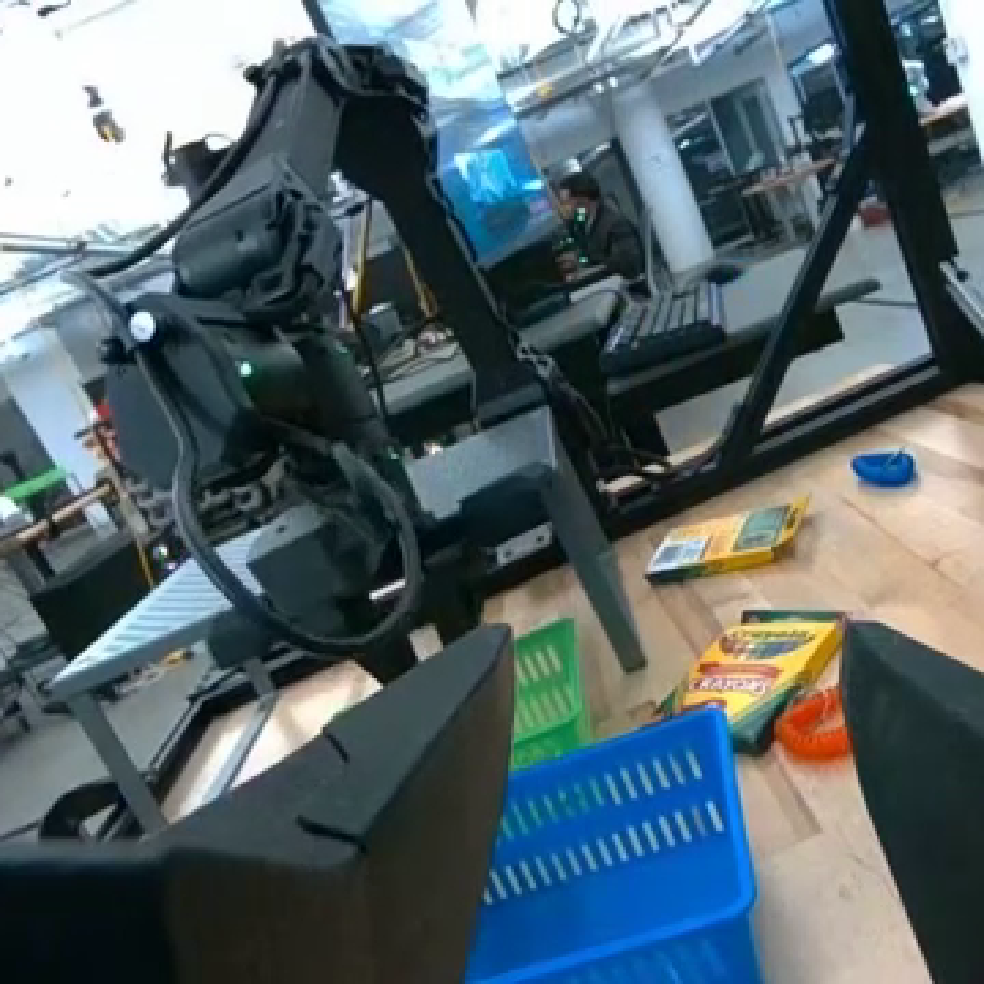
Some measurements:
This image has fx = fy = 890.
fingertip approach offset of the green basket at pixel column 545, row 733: 24.9 cm
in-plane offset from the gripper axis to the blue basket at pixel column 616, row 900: 0.6 cm left, 21.7 cm down
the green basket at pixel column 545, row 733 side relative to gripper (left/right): Left
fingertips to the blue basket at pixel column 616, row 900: 28.3 cm
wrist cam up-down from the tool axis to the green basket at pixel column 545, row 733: 18.4 cm down
